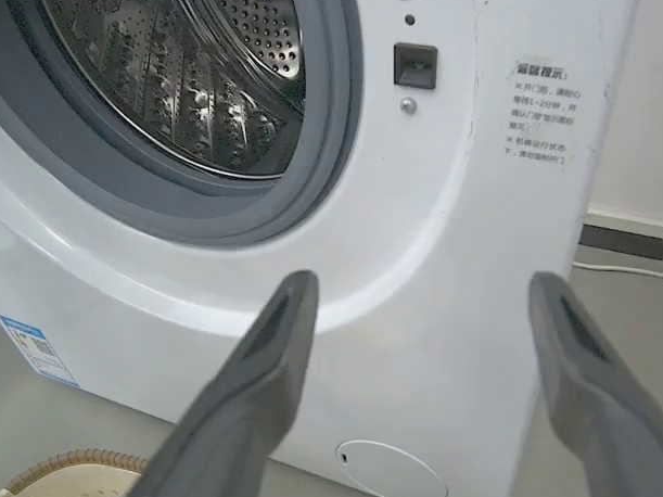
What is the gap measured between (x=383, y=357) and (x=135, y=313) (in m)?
0.250

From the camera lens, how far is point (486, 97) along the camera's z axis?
0.791 ft

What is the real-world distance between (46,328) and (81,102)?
268 millimetres

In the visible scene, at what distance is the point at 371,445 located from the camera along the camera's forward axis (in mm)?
483

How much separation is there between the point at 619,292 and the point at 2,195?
2.579ft

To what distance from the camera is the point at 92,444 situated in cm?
67.9

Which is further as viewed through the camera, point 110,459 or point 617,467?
point 110,459

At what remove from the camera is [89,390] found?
698 millimetres

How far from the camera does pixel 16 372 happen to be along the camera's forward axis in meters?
0.786

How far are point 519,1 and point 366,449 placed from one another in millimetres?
408

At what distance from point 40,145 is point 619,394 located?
48.1 centimetres

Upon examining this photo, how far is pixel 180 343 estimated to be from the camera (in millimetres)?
514

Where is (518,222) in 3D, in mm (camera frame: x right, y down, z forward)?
(99, -14, 272)

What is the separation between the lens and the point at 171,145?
0.533 m

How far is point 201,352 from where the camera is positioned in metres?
0.505

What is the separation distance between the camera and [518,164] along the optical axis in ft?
0.830

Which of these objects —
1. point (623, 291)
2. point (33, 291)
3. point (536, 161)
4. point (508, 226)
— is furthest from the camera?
point (623, 291)

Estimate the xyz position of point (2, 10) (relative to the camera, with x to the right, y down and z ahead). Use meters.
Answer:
(-0.253, -0.185, 0.443)

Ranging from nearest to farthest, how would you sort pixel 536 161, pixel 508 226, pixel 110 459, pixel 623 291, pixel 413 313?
pixel 536 161 < pixel 508 226 < pixel 413 313 < pixel 110 459 < pixel 623 291

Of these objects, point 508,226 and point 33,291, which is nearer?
point 508,226

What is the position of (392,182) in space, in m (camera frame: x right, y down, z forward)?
(0.036, -0.040, 0.318)

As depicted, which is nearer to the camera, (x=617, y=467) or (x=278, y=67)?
(x=617, y=467)

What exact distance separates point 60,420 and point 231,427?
741 mm
